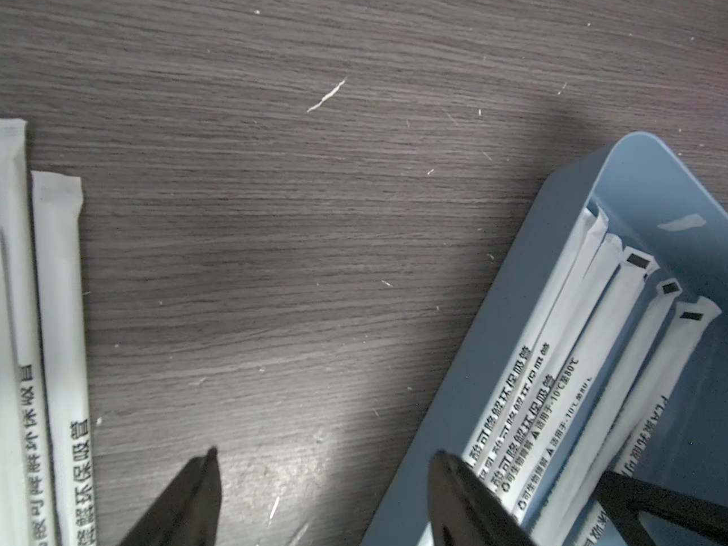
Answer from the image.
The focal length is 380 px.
Right now, the blue-grey storage box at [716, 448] is 269 mm from the gripper tips.
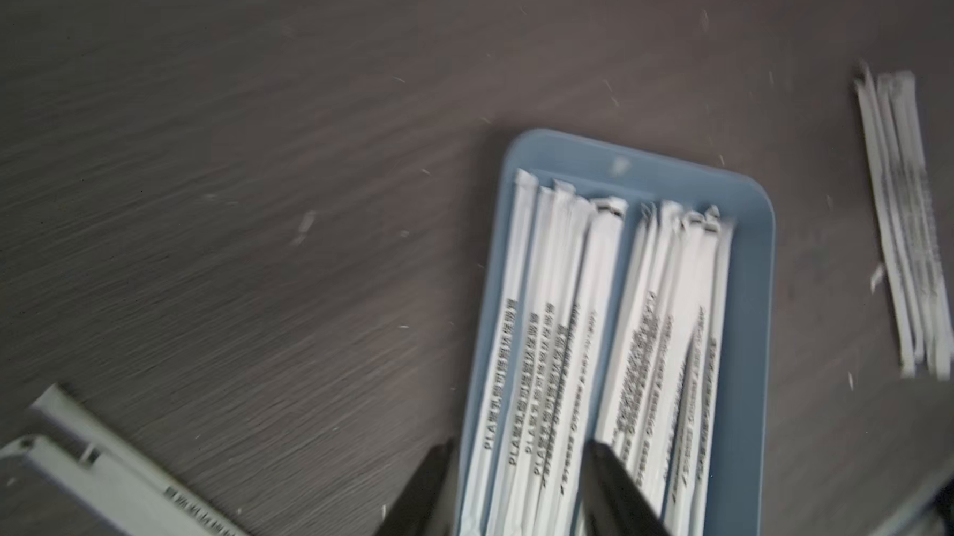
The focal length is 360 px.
Right now, the blue-grey storage box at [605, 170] is 191 mm from the gripper tips.
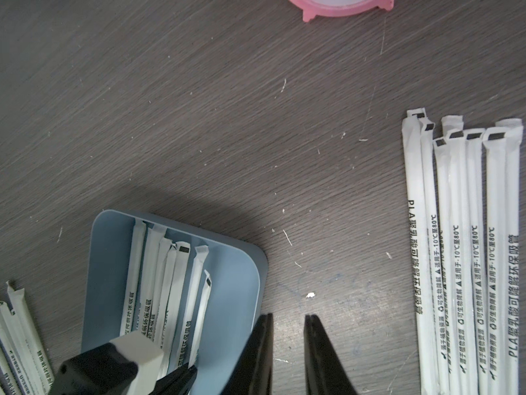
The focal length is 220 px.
Right now, the blue-grey storage box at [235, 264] is 150 mm from the gripper tips.
